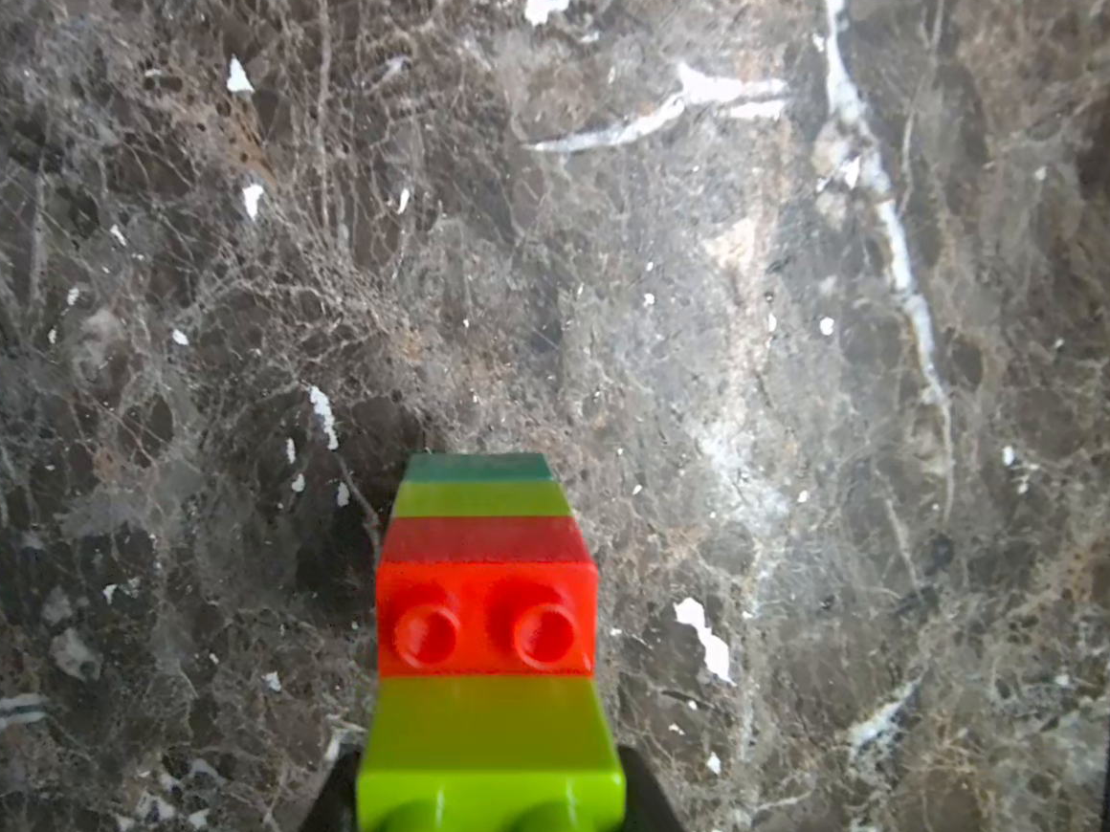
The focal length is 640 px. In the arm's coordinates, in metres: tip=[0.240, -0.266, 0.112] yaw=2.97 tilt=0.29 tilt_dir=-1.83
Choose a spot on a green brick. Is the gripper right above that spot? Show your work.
Green brick: pixel (494, 778)
Where the gripper would land: (475, 776)
Gap right in the picture ≈ 0.002 m
Gap up in the picture ≈ 0.014 m
Picture right, in the arm's axes = (cos(yaw), sin(yaw)) = (cos(2.97), sin(2.97)) = (-0.985, 0.171)
Picture up, in the arm's axes = (-sin(yaw), cos(yaw)) = (-0.171, -0.985)
Move = gap right * picture right + gap up * picture up = 0.002 * (-0.985, 0.171) + 0.014 * (-0.171, -0.985) = (-0.004, -0.013) m
Target = tip + move = (0.240, -0.266) + (-0.004, -0.013) = (0.236, -0.279) m
Length of the move = sqrt((-0.004)^2 + (-0.013)^2) = 0.014 m
Lined up (within 0.02 m)? 0.014 < 0.02, so yes
